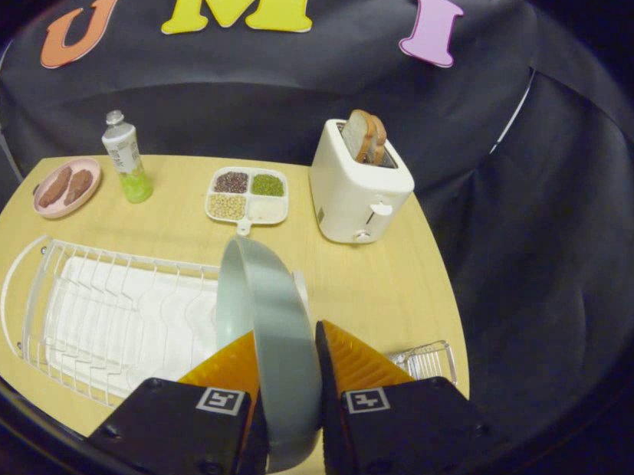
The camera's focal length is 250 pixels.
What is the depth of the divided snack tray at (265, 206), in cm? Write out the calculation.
Real span ≈ 16.3 cm
Edge pixels: (206, 198), (288, 204)
Span in the image = sqrt((288 - 206)^2 + (204 - 198)^2) = 82 px
Distance = focal length * real span / span in the image = 250 * 16.3 / 82 = 49.7 cm
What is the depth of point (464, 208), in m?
0.789
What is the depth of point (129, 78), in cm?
38.3
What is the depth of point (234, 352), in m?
0.105
